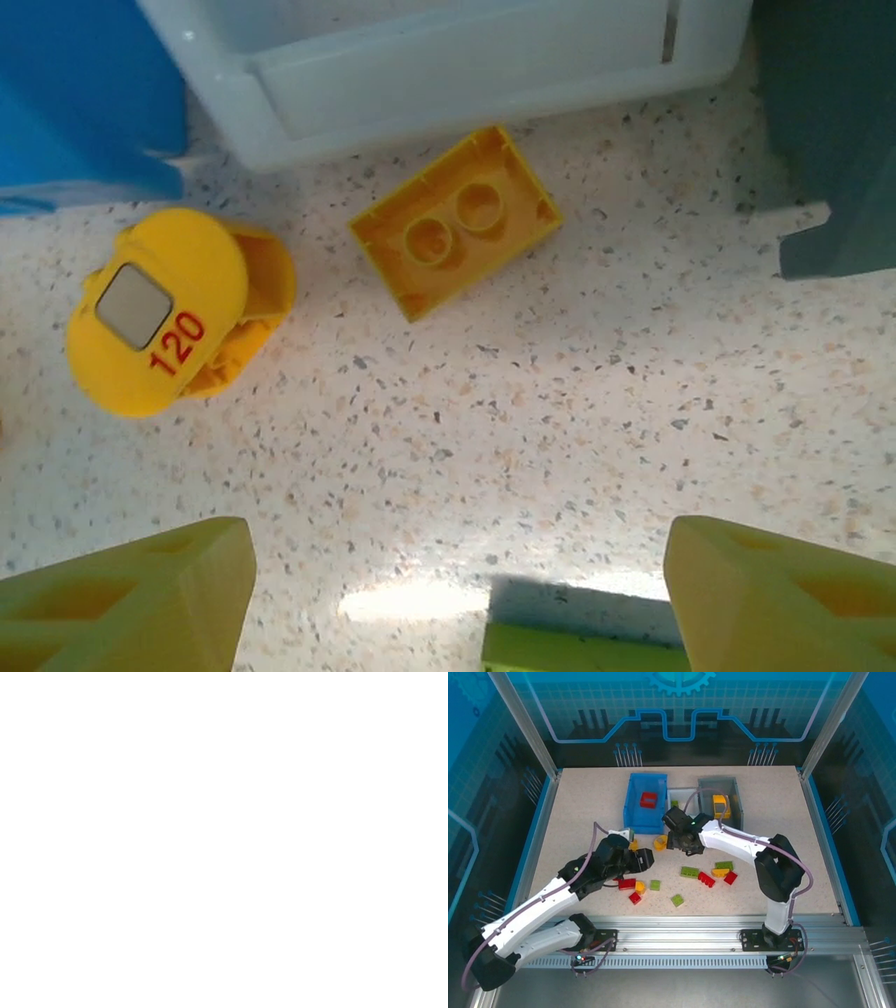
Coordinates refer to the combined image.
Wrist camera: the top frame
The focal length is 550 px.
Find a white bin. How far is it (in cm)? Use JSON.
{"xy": [462, 70], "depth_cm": 12.4}
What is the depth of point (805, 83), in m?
0.119
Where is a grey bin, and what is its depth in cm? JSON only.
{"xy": [841, 141], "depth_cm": 10.6}
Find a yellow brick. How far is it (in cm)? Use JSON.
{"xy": [456, 221], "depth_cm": 14.5}
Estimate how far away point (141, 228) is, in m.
0.145
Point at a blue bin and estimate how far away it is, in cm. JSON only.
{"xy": [70, 99], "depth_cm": 11.6}
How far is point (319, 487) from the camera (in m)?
0.178
